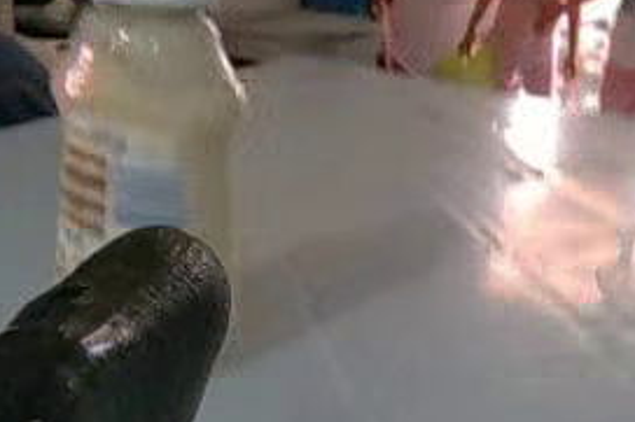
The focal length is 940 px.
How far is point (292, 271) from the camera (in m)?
0.423
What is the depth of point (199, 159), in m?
0.281
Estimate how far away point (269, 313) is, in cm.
38.0
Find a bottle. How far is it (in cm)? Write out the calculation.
Pixel: (145, 78)
Edges: (57, 97), (246, 97)
Apparent size = 246 - 57 = 189 px
Physical size ~ 5.6 cm
Depth = focal length * physical size / apparent size = 940 * 5.6 / 189 = 27.9 cm
